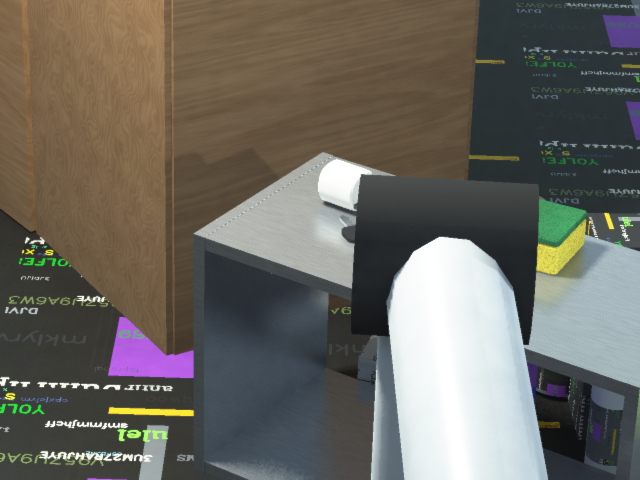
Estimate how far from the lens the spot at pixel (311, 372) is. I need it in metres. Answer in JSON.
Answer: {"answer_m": 2.07}
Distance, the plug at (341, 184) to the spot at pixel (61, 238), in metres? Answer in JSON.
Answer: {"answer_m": 0.52}
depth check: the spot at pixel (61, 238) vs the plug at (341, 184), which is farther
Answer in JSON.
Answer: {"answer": "spot at pixel (61, 238)"}
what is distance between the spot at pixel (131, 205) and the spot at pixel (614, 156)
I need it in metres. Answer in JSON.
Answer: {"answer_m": 0.71}
